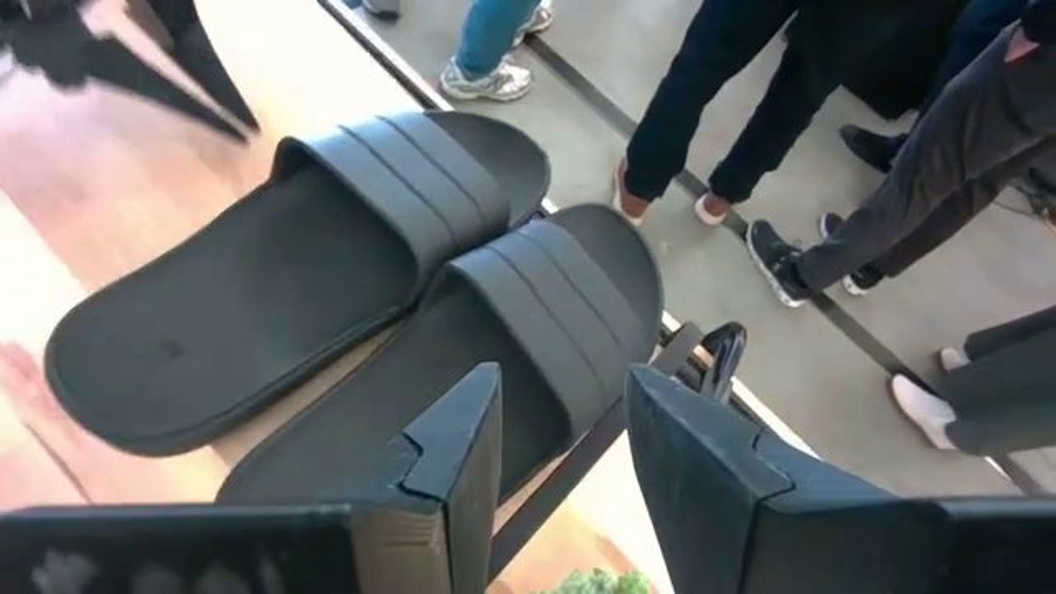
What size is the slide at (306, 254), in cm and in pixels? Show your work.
Real span ≈ 22.5 cm
Endpoints: (83, 425), (485, 119)
Span in pixels = √((485 − 83)² + (425 − 119)²) = 505 px
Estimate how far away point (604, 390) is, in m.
0.22
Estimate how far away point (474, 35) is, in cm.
145.4
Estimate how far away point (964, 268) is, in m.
1.93
